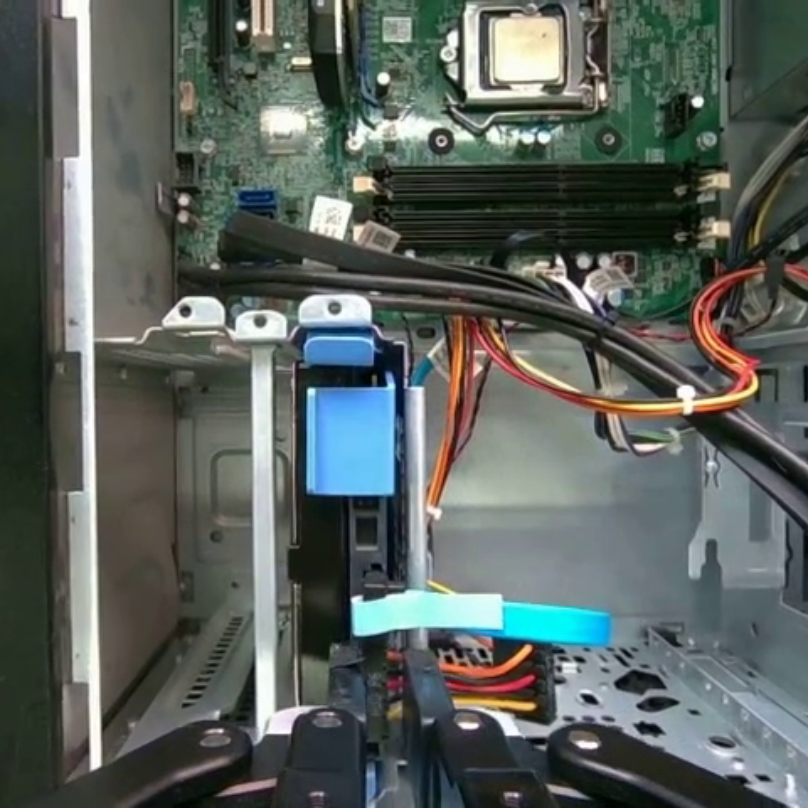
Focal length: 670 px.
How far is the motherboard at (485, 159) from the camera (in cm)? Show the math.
True size ≈ 24.3 cm
Edges: (177, 159), (721, 159)
Size in the image = 721 - 177 = 544 px
Distance = focal length × true size / size in the image = 670 × 24.3 / 544 = 29.9 cm
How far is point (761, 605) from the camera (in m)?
0.274
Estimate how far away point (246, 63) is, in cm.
29.8
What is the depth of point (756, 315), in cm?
29.0
